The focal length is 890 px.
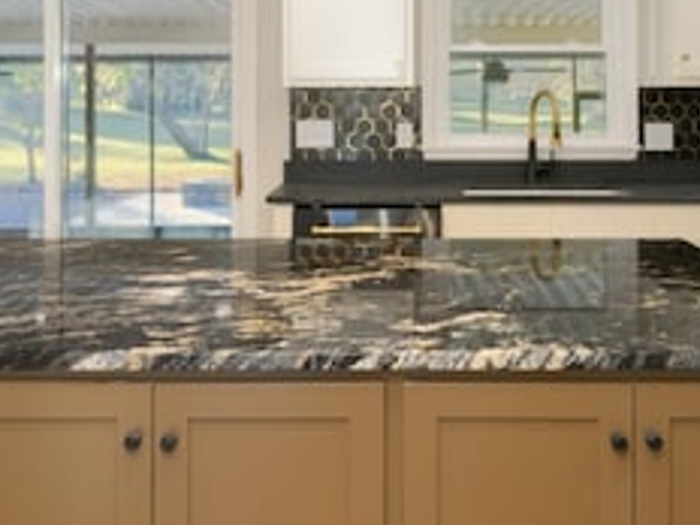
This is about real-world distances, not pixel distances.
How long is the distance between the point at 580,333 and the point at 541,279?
45 cm

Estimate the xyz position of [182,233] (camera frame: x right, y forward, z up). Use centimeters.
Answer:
(-82, 446, 16)

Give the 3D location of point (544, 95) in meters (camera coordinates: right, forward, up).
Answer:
(0.93, 4.14, 0.80)

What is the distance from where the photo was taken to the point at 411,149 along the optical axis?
4.19 m

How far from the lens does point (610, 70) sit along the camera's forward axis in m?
4.13

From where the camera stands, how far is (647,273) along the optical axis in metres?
2.01

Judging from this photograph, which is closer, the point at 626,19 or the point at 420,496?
the point at 420,496

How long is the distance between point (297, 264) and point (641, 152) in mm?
2598

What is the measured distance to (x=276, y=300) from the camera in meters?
1.78

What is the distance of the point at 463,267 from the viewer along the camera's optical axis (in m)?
2.10

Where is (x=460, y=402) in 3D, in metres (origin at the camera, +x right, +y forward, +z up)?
(0.18, 1.52, -0.22)

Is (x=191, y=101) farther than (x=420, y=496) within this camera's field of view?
Yes

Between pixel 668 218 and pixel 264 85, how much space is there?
1.94 metres

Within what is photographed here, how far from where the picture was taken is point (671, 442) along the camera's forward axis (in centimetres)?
151

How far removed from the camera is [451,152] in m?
4.17

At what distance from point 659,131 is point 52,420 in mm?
3378

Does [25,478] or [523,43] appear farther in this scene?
[523,43]

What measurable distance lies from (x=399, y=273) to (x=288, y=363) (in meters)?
0.63

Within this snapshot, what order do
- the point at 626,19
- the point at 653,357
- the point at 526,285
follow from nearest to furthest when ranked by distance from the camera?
the point at 653,357 < the point at 526,285 < the point at 626,19

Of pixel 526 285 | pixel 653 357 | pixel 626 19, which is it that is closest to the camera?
pixel 653 357

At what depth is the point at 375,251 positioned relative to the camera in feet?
7.57

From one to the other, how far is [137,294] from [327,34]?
230cm

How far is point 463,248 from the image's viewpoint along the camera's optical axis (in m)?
2.33
